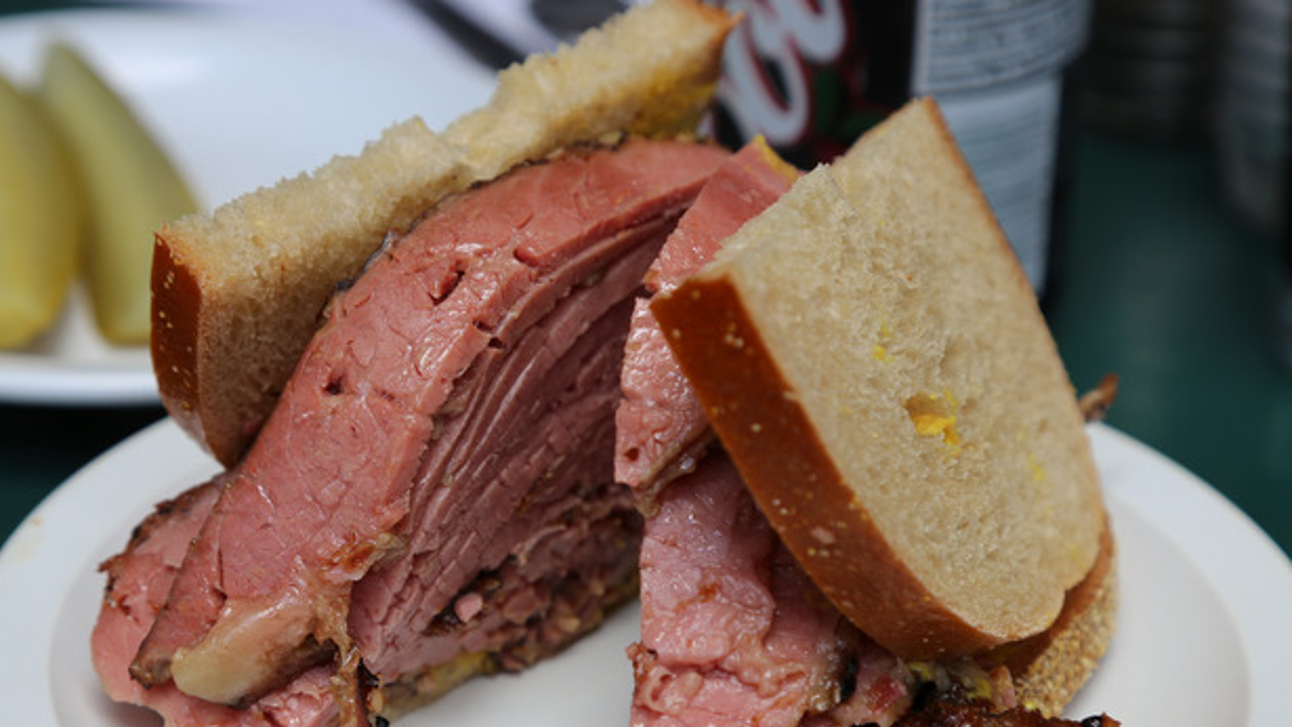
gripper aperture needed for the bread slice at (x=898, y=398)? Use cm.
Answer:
~5.8cm.
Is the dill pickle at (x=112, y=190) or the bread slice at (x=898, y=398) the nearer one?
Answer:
The bread slice.
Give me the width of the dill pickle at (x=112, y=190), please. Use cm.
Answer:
~2.6cm.
